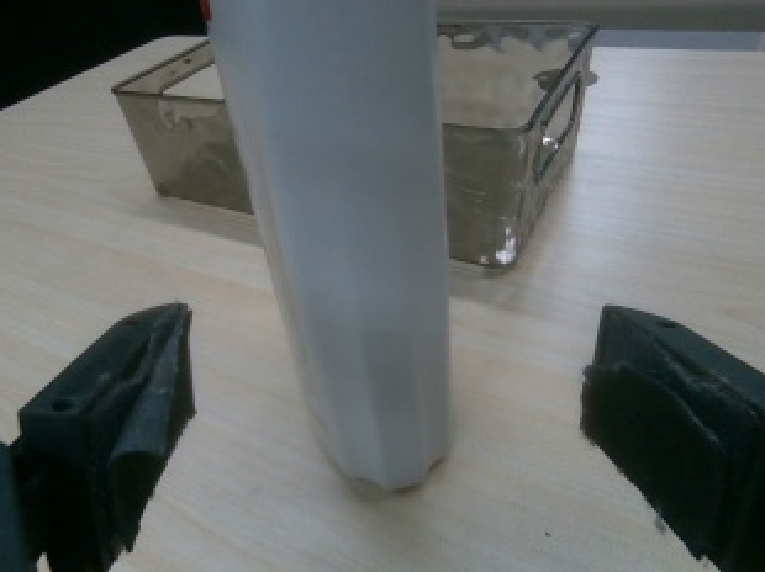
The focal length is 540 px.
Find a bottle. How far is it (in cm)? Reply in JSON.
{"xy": [349, 232], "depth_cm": 12.8}
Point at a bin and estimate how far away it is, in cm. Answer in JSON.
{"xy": [507, 136], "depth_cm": 22.3}
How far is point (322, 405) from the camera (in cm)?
17.6
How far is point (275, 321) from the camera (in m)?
0.270
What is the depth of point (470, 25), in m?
0.355
